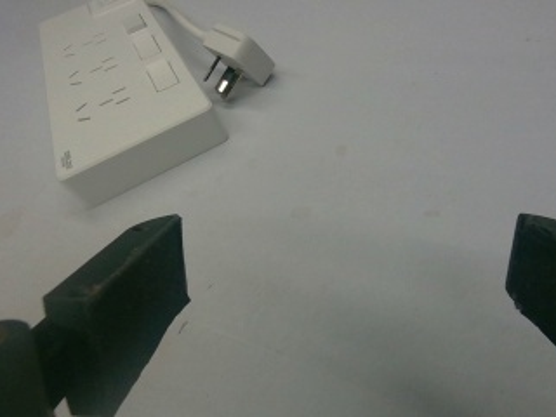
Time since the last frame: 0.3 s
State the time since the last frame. 0.3 s
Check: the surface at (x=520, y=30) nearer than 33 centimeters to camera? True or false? true
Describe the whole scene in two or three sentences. A white power strip with its cord and plug lies on a pale, lightly marked surface, toward the upper left. Two dark gripper fingers reach in from the left and right edges, with empty surface between them.
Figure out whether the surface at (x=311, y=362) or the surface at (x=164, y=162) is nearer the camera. the surface at (x=311, y=362)
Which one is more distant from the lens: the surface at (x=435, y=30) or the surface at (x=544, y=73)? the surface at (x=435, y=30)
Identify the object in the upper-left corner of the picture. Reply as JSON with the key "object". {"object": "white power strip"}
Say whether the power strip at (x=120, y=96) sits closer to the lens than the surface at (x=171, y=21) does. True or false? true
